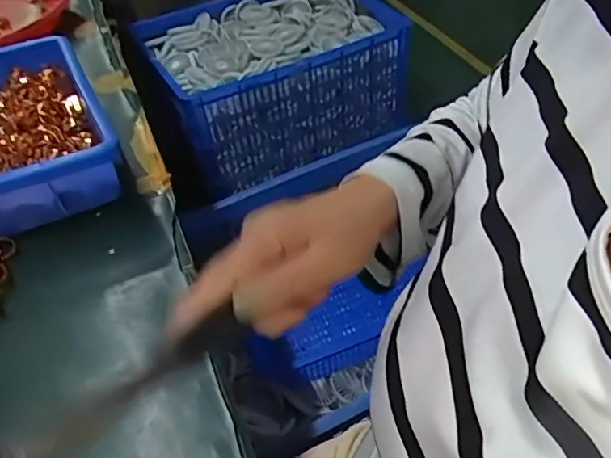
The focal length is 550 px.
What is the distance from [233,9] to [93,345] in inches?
58.32

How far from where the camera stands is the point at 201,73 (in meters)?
1.37

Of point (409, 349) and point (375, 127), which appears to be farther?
point (375, 127)

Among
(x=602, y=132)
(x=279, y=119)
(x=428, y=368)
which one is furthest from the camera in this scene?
(x=279, y=119)

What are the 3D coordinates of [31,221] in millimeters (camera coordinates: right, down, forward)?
(-225, -6, 469)

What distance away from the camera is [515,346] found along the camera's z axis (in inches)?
8.07

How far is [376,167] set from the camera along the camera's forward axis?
1.192 ft

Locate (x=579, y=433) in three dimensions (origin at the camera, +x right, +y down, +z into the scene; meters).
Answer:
(0.088, 0.065, 0.168)

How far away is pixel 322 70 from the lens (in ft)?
4.71

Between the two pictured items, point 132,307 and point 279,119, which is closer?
point 132,307

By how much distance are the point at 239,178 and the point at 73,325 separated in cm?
106.1

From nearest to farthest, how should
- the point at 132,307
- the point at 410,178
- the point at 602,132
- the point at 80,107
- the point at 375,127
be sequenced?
the point at 602,132, the point at 410,178, the point at 132,307, the point at 80,107, the point at 375,127

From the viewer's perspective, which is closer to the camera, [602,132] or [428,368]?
[602,132]

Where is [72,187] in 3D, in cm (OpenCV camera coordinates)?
(-18.9, -3.3, 46.2)

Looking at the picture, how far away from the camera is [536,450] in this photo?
180mm

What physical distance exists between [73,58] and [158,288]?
25.7 cm

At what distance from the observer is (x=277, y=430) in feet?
2.82

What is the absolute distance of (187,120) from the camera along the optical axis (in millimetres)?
1282

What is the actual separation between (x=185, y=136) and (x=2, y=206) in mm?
872

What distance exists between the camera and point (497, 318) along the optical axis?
0.22 metres

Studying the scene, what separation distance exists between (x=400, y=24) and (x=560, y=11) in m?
1.34

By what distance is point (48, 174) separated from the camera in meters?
0.44

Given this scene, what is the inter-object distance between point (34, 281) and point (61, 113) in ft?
0.62
